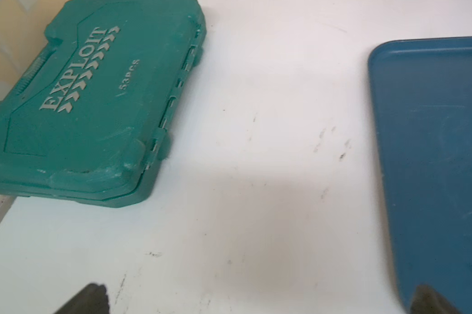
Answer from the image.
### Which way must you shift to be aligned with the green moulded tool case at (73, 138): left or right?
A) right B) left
B

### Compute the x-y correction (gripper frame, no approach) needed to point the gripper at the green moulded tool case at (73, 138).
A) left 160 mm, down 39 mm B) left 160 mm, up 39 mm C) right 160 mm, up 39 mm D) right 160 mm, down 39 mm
A

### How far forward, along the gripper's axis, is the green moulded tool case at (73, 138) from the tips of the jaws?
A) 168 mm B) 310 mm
A

